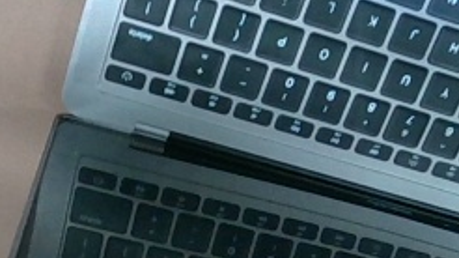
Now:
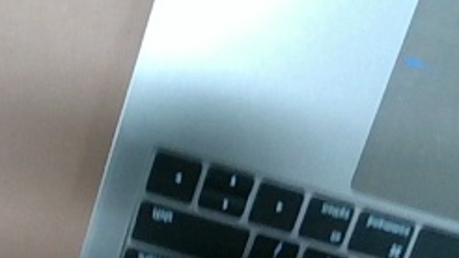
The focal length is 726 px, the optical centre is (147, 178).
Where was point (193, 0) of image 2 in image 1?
out of view
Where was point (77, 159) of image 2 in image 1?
out of view
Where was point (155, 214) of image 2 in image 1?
out of view
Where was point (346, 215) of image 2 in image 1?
out of view
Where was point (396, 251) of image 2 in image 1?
out of view
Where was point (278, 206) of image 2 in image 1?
out of view
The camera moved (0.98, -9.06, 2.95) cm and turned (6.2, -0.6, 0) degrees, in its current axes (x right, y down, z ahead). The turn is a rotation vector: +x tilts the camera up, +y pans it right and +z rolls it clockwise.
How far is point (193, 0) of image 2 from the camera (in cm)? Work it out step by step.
Same point in image 1: out of view, so can't triangulate
Depth ≈ 23.9 cm
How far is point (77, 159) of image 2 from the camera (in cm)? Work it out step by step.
Same point in image 1: out of view, so can't triangulate
Depth ≈ 25.7 cm
